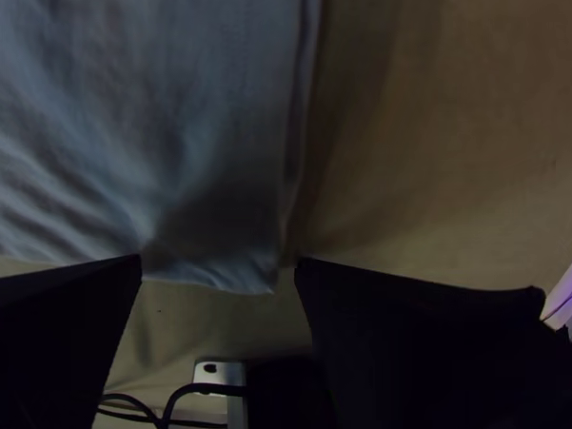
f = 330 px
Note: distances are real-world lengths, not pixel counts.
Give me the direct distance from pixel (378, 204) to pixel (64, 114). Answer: Estimated: 4.2 inches.
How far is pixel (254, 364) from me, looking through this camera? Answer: About 7.0 inches.
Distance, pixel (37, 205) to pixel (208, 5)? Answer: Looks like 3.5 inches.
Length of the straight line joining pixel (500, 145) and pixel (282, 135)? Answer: About 3.6 inches apart.
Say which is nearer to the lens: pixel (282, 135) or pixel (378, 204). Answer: It's pixel (282, 135).
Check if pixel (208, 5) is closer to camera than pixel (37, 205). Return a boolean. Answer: true
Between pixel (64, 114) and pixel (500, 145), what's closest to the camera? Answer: Pixel (64, 114) is in front.
